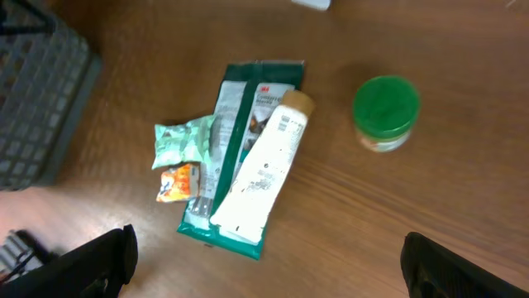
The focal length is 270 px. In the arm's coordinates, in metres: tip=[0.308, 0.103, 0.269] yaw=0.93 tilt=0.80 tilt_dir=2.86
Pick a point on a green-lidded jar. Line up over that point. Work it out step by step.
Green-lidded jar: pixel (386, 103)
Going straight down, the gripper lands at: (337, 238)
Error right in the image ≈ 0.070 m
Error up in the image ≈ 0.139 m
Image right, in the arm's axes = (cos(yaw), sin(yaw)) = (cos(0.93), sin(0.93)) = (0.598, 0.802)
Image up, in the arm's axes = (-sin(yaw), cos(yaw)) = (-0.802, 0.598)
Move = error right × image right + error up × image up = 0.070 × (0.598, 0.802) + 0.139 × (-0.802, 0.598) = (-0.070, 0.139) m
Goal = tip + move = (0.308, 0.103) + (-0.070, 0.139) = (0.238, 0.242) m
Length of the move = √((-0.070)² + 0.139²) = 0.156 m
Lined up before the move (within 0.02 m)? 0.156 ≥ 0.02, so no
